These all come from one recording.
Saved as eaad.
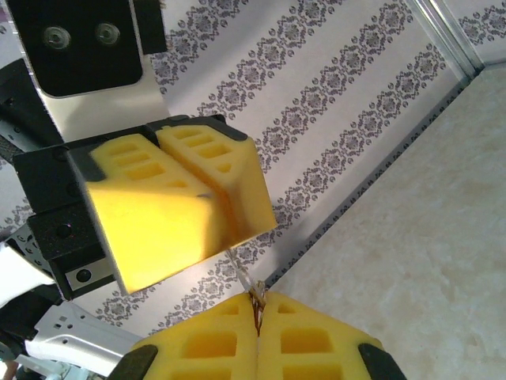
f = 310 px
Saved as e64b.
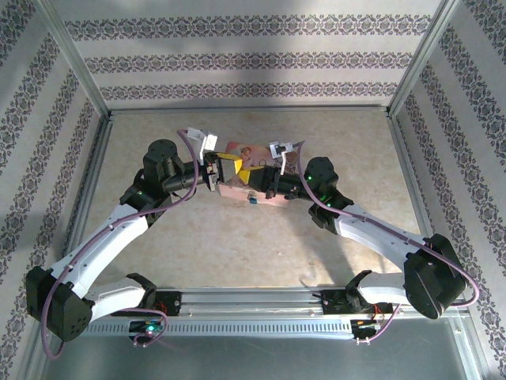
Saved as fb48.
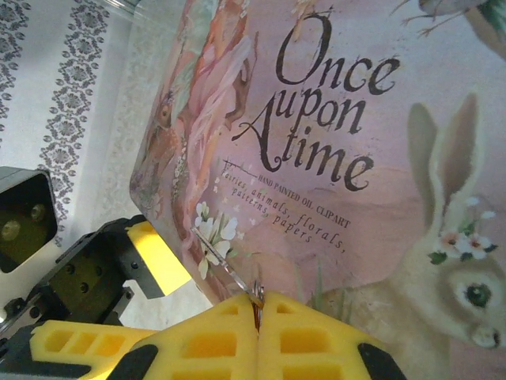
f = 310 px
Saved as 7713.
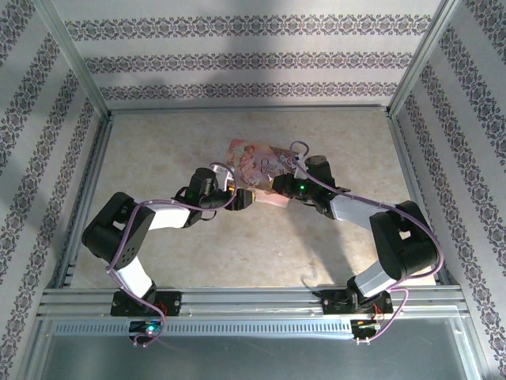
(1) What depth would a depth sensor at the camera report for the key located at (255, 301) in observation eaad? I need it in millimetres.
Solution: About 85 millimeters
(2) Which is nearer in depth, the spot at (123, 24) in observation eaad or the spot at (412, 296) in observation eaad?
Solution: The spot at (123, 24) in observation eaad
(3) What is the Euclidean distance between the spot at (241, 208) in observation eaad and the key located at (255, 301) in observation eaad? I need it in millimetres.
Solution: About 26 millimeters
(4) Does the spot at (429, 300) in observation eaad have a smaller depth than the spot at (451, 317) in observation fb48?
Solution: No
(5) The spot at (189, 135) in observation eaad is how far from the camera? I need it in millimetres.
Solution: About 121 millimeters
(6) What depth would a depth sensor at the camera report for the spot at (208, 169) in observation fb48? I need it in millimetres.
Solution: About 151 millimeters
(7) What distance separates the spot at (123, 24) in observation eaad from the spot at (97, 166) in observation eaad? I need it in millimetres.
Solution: About 67 millimeters
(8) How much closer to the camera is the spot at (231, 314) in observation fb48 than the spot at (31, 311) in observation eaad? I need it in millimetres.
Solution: 311 millimeters
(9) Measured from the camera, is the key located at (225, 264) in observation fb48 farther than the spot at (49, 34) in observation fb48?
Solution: No
